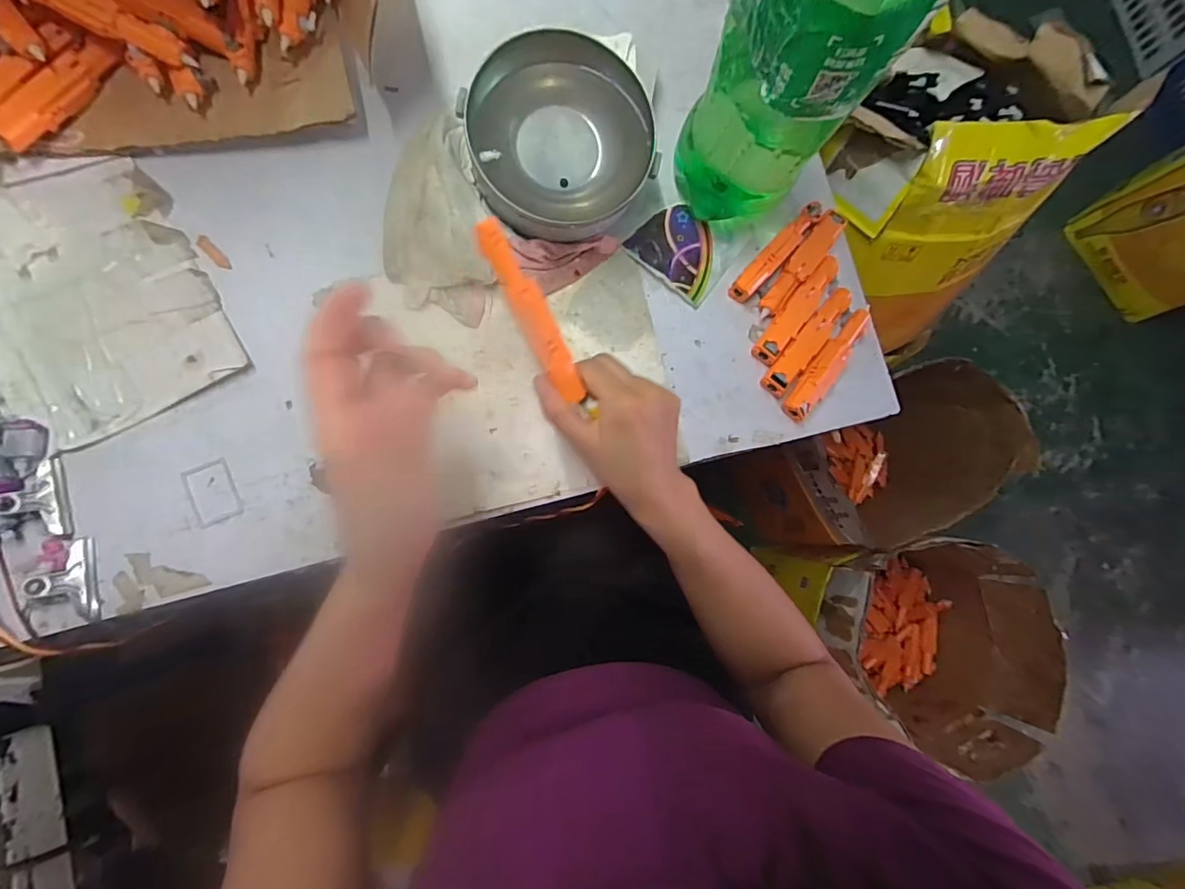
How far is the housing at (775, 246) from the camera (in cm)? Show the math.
Edges: (820, 204), (733, 299)
Real size ≈ 11.8 cm
Apparent size = sqrt((820 - 733)^2 + (299 - 204)^2) = 129 px
Focal length ≈ 520 px
Depth = focal length * real size / apparent size = 520 * 11.8 / 129 = 47.6 cm
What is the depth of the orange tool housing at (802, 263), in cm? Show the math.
Edges: (840, 217), (762, 313)
Real size ≈ 11.4 cm
Apparent size = sqrt((840 - 762)^2 + (313 - 217)^2) = 124 px
Depth = focal length * real size / apparent size = 520 * 11.4 / 124 = 47.8 cm
